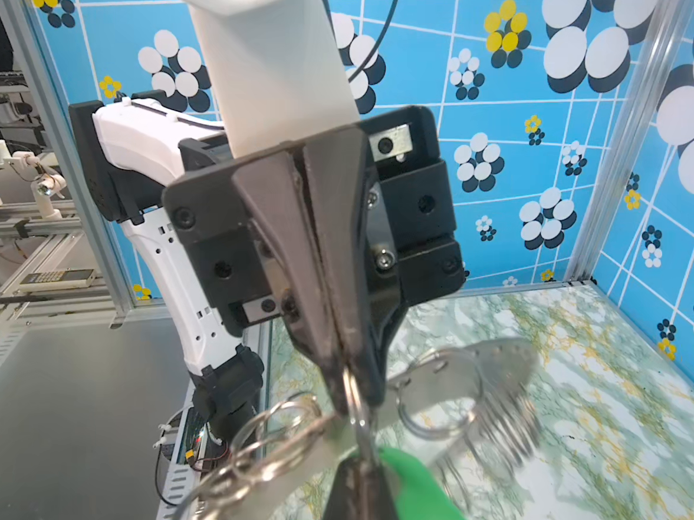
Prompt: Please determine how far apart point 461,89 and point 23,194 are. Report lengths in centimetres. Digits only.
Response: 116.4

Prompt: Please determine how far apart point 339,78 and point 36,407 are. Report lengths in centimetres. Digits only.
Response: 72.5

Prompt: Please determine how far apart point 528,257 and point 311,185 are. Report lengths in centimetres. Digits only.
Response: 90.8

